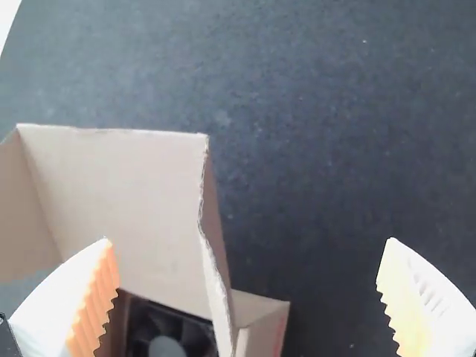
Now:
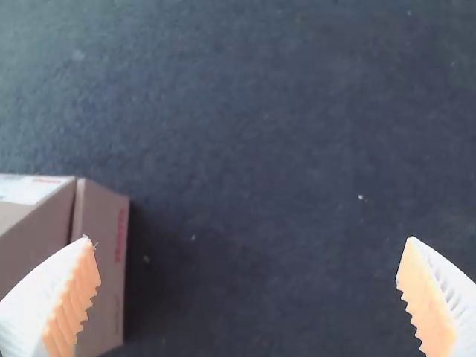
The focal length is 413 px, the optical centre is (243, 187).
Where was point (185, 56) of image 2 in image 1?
[354, 142]
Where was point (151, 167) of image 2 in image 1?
[313, 272]
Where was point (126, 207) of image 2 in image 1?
[286, 314]
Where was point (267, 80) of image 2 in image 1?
[441, 186]
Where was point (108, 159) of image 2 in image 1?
[265, 255]
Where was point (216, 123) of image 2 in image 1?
[386, 232]
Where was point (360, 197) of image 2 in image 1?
out of view
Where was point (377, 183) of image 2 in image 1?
out of view
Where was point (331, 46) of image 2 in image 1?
out of view
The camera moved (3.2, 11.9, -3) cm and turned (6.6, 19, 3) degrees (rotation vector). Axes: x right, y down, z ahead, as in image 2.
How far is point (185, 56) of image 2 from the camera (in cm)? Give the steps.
Same point in image 1: (354, 142)
Lens distortion: too large to triangulate
Depth ≈ 35.5 cm
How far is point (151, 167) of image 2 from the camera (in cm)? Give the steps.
Same point in image 1: (313, 272)
Lens distortion: small
Without the rotation = (313, 272) rotated by (-6.6, -19, -3) degrees = (181, 323)
Disparity in y = 323 − 167 = 156 px
Pixels from centre = 323 − 187 = 136 px
Depth = (focal length × move down − pixels from centre × move ahead) / disparity = (413 × 11.9 − 136 × (-3)) / 156 = (4914.7 − (-408)) / 156 = 5322.7 / 156 = 34.1 cm
